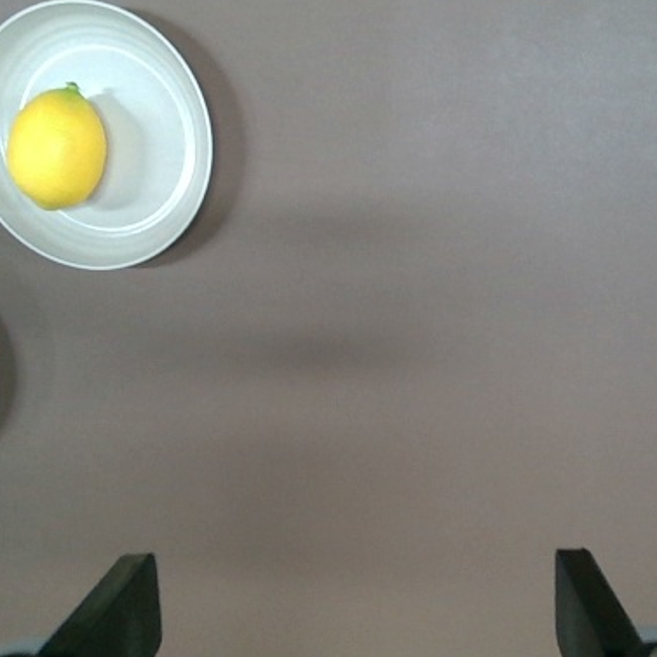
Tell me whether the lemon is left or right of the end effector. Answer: Left.
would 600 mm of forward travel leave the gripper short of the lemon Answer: No.
